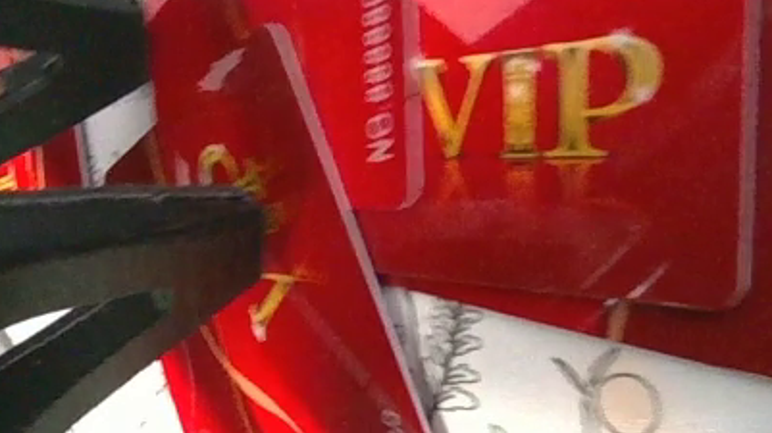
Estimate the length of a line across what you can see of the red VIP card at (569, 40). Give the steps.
Physical size ≈ 3.5 cm
Edge pixels: (420, 35), (752, 48)
Size in the image = √((752 − 420)² + (48 − 35)²) = 332 px
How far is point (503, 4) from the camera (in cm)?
8.6
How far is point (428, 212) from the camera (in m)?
0.097
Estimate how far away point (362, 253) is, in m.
0.106
